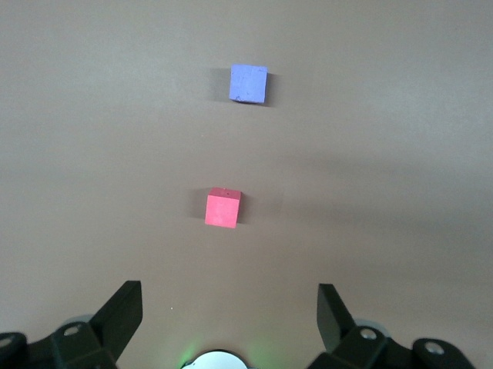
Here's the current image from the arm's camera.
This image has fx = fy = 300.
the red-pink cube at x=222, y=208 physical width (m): 0.063
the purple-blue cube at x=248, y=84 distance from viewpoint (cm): 51.3
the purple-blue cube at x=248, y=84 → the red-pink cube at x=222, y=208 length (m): 0.231
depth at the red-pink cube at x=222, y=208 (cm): 56.9
